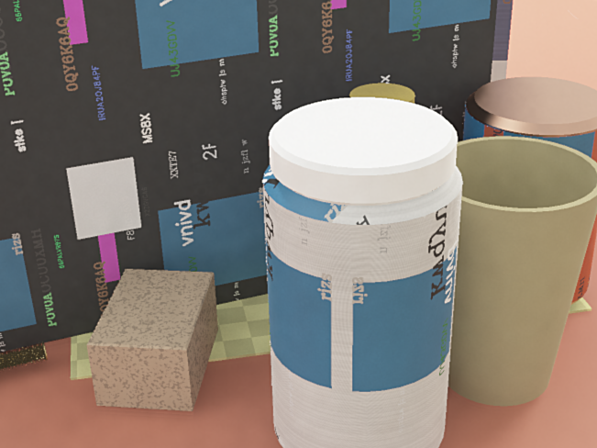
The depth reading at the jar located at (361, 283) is 14 in.
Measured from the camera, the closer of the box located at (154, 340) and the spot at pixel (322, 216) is the spot at pixel (322, 216).
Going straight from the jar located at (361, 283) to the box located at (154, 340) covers 5 in.
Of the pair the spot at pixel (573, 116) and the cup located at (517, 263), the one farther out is the spot at pixel (573, 116).
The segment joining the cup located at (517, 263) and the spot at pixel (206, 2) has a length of 7 in.
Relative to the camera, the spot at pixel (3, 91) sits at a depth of 17 in.
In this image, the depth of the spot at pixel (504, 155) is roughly 18 in.
